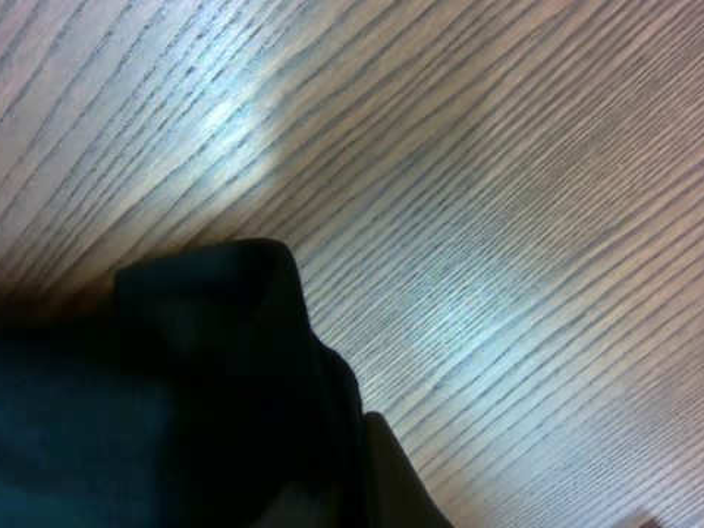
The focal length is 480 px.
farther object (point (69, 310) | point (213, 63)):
point (69, 310)
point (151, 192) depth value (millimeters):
200
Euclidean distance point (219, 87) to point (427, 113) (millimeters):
85
